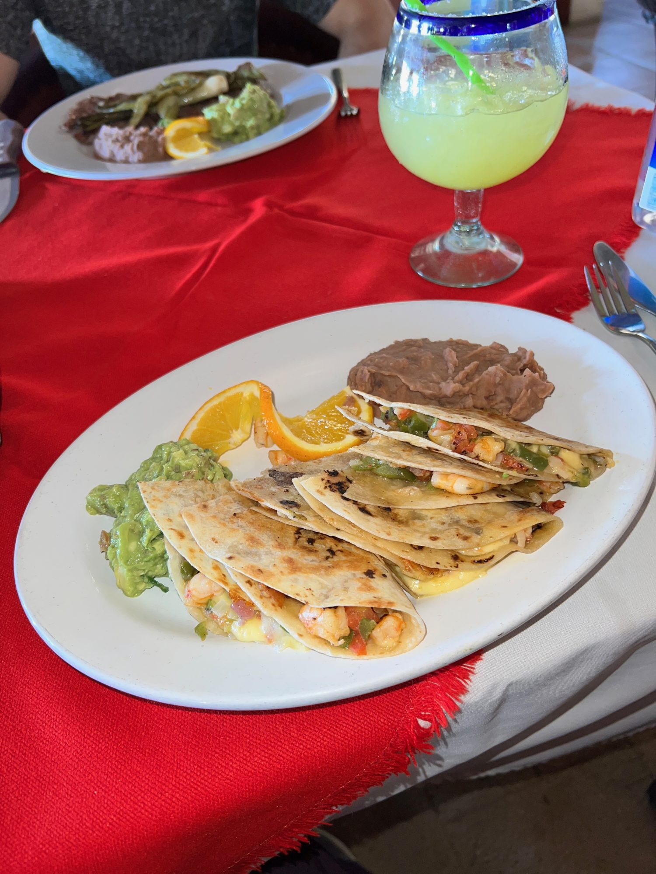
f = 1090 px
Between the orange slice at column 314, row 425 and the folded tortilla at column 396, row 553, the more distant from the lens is the orange slice.
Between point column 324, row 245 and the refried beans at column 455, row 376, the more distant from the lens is point column 324, row 245.
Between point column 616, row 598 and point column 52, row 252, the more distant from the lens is point column 52, row 252.
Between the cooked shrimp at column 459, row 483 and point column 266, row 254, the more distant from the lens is point column 266, row 254.
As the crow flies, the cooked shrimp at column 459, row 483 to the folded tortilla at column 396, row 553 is 5.0 centimeters.
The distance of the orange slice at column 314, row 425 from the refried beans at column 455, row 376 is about 7.9 centimeters.
